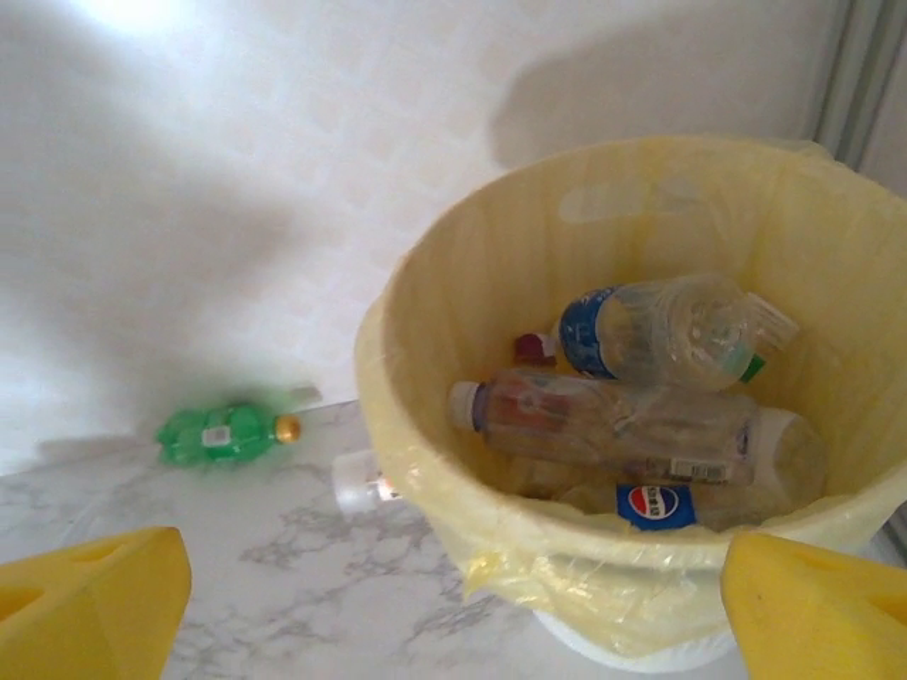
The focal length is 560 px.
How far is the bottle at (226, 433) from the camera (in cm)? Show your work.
Real size ≈ 16.2 cm
Opposite edges: (157, 439), (300, 428)
Size in pixels = sqrt((300 - 157)^2 + (439 - 428)^2) = 143 px
Distance = focal length * real size / size in pixels = 560 * 16.2 / 143 = 63.4 cm
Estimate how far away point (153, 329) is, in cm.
54.5
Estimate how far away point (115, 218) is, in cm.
45.0
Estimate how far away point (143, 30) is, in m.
0.352
